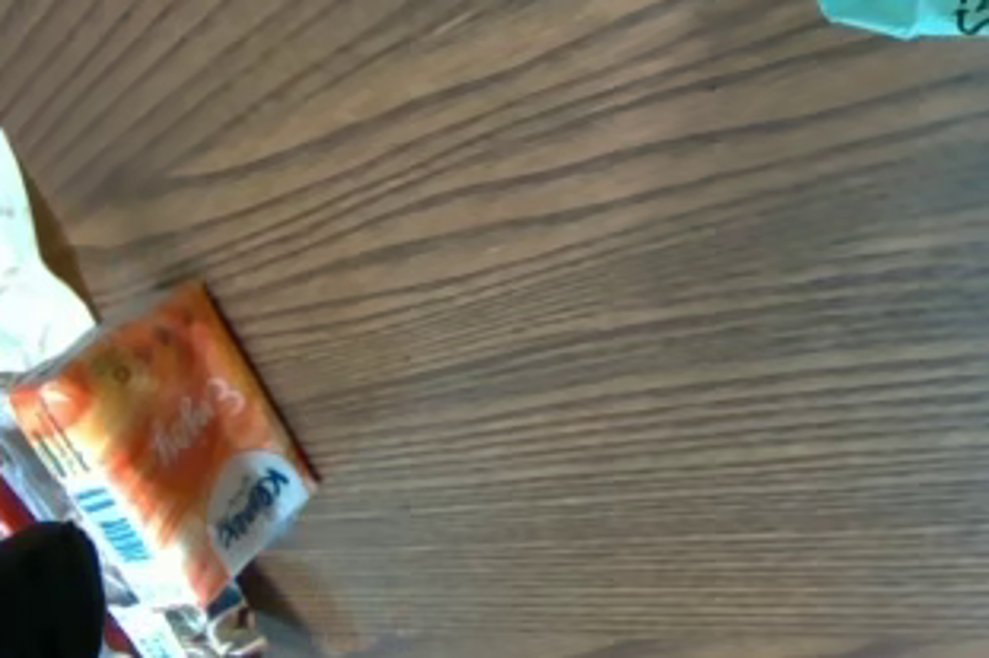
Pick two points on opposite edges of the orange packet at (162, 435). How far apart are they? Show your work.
True size: about 7.5 cm
Edges: (96, 332), (243, 562)
Size in the image = sqrt((243 - 96)^2 + (562 - 332)^2) = 273 px
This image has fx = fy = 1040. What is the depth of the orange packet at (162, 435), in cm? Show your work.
Distance = focal length * true size / size in the image = 1040 * 7.5 / 273 = 28.6 cm
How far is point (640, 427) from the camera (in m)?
0.235
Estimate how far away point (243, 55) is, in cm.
23.9
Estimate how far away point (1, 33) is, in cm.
28.0
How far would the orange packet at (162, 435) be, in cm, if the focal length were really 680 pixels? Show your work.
Distance = focal length * true size / size in the image = 680 * 7.5 / 273 = 18.7 cm
